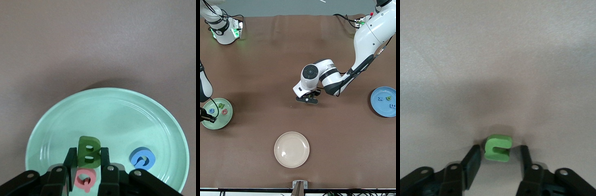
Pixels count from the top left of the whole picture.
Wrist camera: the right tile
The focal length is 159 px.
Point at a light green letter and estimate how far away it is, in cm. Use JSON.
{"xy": [498, 147], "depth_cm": 15.2}
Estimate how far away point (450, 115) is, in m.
0.145
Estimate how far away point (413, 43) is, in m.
0.131
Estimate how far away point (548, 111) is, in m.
0.144
